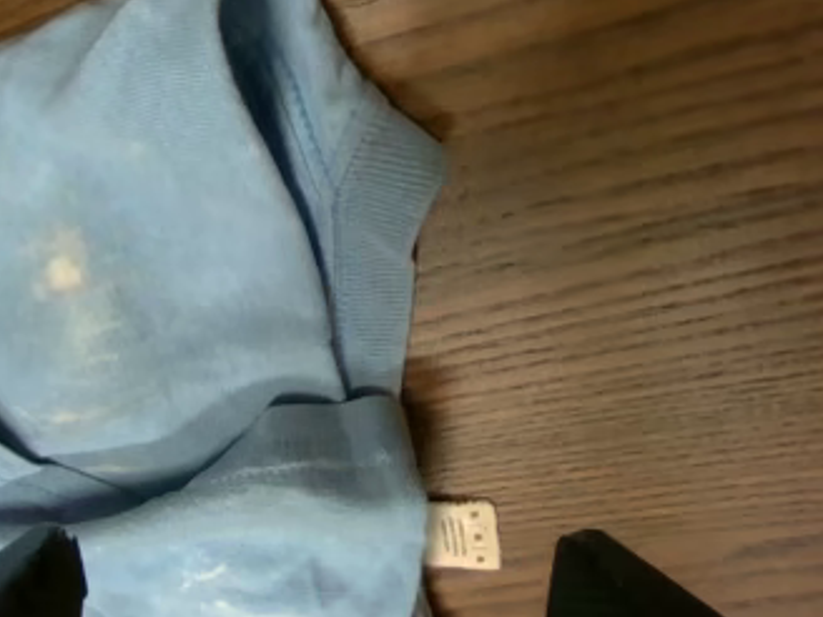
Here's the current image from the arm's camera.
how far do the fingers have to go forward to get to the white tag @ [462, 525]
Report lengths in cm. Number only. -> 10
To grab the white tag @ [462, 525], do I steer left or right? -> right
